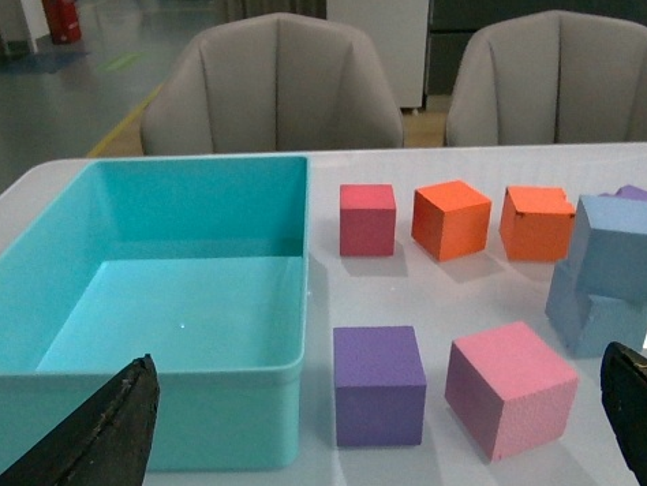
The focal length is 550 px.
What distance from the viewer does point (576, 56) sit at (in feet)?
3.379

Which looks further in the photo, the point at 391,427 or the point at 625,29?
the point at 625,29

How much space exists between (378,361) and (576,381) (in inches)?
5.03

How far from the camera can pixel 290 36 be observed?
105.2cm

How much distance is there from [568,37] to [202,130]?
2.376 ft

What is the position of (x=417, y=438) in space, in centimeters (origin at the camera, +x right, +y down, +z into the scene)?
(6.4, 13.5, 37.8)

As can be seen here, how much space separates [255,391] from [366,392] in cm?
7.7

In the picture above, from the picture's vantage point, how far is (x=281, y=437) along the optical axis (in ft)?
1.134

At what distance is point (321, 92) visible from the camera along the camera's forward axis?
1030mm

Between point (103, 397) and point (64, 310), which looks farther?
point (64, 310)

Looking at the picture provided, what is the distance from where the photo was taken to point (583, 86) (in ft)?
3.386

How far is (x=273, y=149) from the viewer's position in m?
1.103

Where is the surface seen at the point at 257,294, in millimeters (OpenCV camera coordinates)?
(-66, 51, 542)

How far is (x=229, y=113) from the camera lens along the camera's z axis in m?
1.069

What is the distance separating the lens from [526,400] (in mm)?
343

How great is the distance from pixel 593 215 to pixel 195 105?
0.802m

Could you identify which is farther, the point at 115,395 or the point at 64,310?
the point at 64,310

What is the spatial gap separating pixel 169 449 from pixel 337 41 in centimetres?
86.2

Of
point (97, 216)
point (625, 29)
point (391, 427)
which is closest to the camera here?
point (391, 427)

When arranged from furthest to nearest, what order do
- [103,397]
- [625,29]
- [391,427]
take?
[625,29] > [391,427] > [103,397]

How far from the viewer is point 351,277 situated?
568 mm

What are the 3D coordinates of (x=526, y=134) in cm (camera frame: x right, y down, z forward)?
(39.2, -21.0, 105.3)

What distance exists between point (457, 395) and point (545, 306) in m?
0.178
